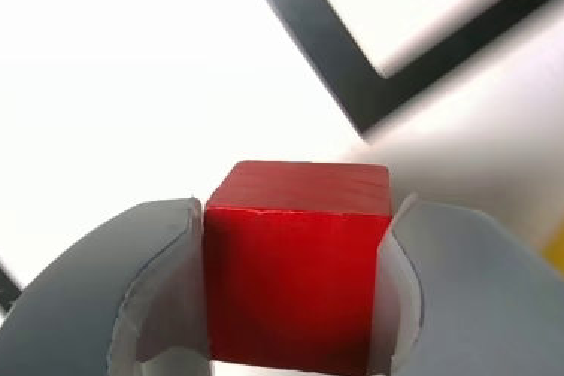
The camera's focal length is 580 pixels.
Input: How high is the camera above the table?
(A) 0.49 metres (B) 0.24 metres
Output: (B)
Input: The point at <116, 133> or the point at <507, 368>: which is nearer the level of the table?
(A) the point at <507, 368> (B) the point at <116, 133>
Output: (B)
